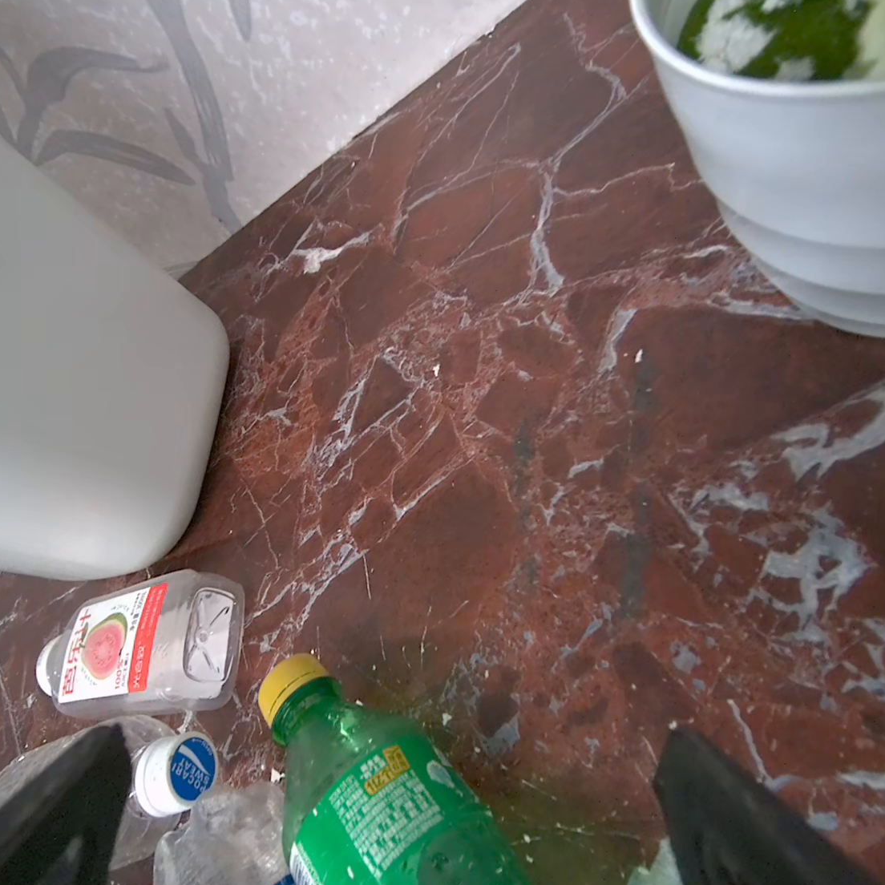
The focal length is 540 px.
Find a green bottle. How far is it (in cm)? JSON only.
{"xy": [398, 848], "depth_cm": 15.6}
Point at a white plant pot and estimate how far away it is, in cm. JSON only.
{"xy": [867, 233], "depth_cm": 12.3}
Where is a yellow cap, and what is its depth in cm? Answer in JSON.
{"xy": [301, 668], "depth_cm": 22.4}
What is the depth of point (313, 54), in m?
0.419
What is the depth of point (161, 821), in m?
0.256
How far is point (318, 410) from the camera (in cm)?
33.9
